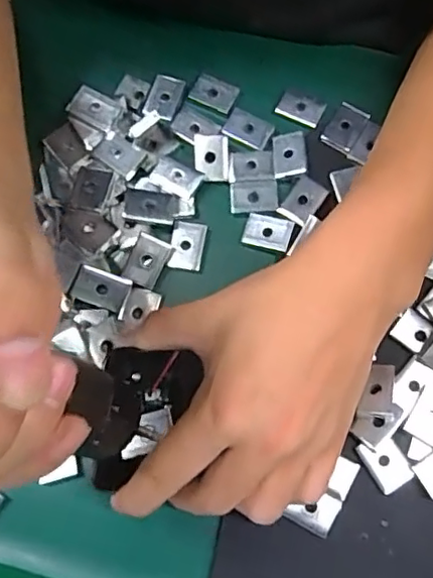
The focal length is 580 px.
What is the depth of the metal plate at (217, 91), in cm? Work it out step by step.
Endpoints: (193, 84), (234, 102)
Actual size ≈ 2.8 cm
Apparent size = √((234 − 193)² + (102 − 84)²) = 45 px
Depth = focal length × actual size ÷ apparent size = 580 × 2.8 ÷ 45 = 36.1 cm
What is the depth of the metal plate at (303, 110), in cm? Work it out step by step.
Endpoints: (280, 99), (321, 118)
Actual size ≈ 2.8 cm
Apparent size = √((321 − 280)² + (118 − 99)²) = 45 px
Depth = focal length × actual size ÷ apparent size = 580 × 2.8 ÷ 45 = 36.1 cm
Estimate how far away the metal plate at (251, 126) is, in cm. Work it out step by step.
Endpoints: (227, 119), (269, 140)
Actual size ≈ 2.9 cm
Apparent size = √((269 − 227)² + (140 − 119)²) = 47 px
Depth = focal length × actual size ÷ apparent size = 580 × 2.9 ÷ 47 = 35.8 cm
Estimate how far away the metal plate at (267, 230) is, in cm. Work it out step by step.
Endpoints: (244, 226), (291, 238)
Actual size ≈ 2.8 cm
Apparent size = √((291 − 244)² + (238 − 226)²) = 49 px
Depth = focal length × actual size ÷ apparent size = 580 × 2.8 ÷ 49 = 33.1 cm
